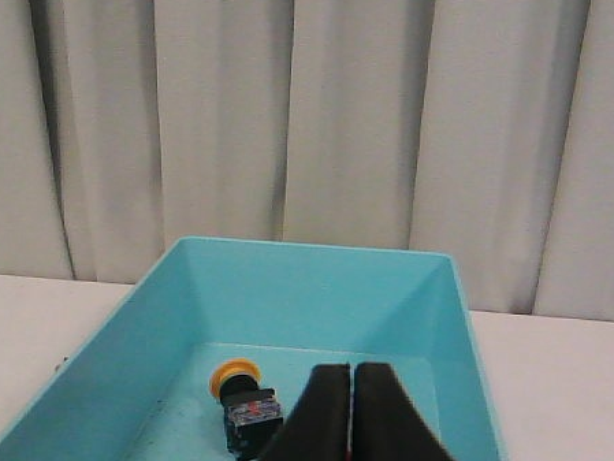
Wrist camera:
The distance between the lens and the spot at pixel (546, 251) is 63.8 centimeters.
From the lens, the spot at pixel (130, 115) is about 65.5 centimeters away.
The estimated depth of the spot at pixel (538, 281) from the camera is 65.5 centimeters.
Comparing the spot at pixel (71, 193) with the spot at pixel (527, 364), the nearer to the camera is the spot at pixel (527, 364).
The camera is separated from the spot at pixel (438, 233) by 63.4 centimeters.
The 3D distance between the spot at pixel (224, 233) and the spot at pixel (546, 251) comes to 31.6 centimeters.
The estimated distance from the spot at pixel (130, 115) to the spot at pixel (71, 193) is 12.1 centimeters.
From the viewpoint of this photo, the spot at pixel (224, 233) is 67.1 centimeters away.
